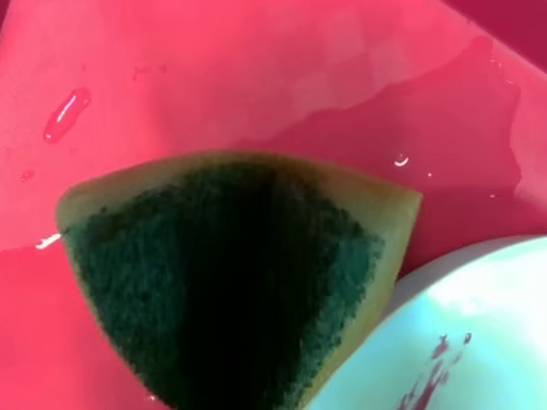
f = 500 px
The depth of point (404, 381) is 17.7 cm.
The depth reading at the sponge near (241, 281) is 7.3 cm.
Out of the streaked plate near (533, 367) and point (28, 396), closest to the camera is point (28, 396).
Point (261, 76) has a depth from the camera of 13.2 cm.
